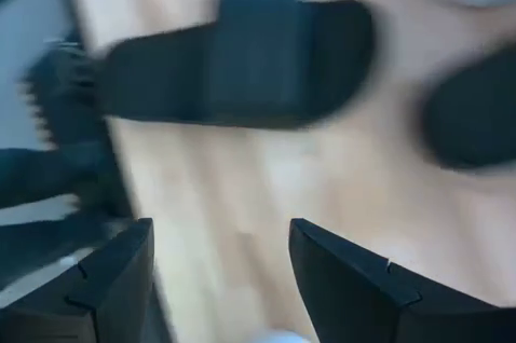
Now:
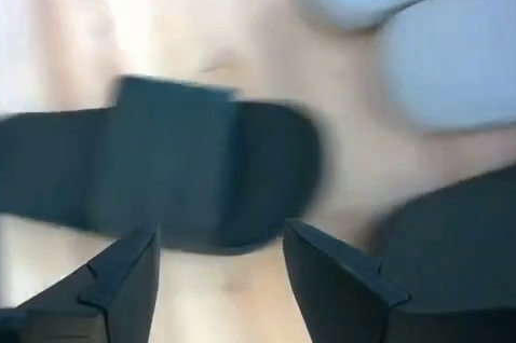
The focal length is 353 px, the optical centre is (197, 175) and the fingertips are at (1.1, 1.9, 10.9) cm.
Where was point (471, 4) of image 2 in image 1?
out of view
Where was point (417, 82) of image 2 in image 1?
out of view
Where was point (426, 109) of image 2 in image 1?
out of view
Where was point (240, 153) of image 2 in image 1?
[314, 43]
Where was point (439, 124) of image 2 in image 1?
[475, 0]
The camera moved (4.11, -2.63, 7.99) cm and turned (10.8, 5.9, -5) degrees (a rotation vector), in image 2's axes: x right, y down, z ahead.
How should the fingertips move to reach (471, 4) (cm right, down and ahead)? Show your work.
Match in image 1: out of view, so can't triangulate
Depth ≈ 18.6 cm
Right of the camera ≈ 14.6 cm
Down from the camera ≈ -9.1 cm
Offset = (right, down, depth) − fingertips = (14.6, -9.1, 18.6) − (1.1, 1.9, 10.9) = (13.5, -11.0, 7.7) cm
Would the fingertips close on that exact spot? no
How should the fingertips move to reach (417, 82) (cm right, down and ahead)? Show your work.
Match in image 1: out of view, so can't triangulate
Depth ≈ 18.7 cm
Right of the camera ≈ 11.8 cm
Down from the camera ≈ -5.0 cm
Offset = (right, down, depth) − fingertips = (11.8, -5.0, 18.7) − (1.1, 1.9, 10.9) = (10.7, -6.9, 7.8) cm
Would the fingertips close on that exact spot? no
